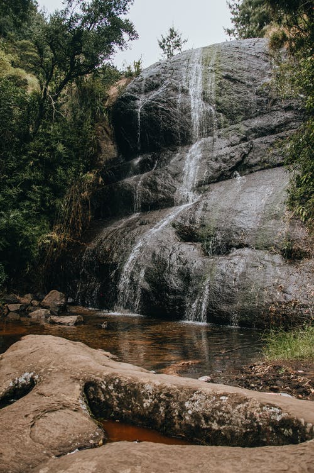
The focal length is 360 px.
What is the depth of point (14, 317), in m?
9.51
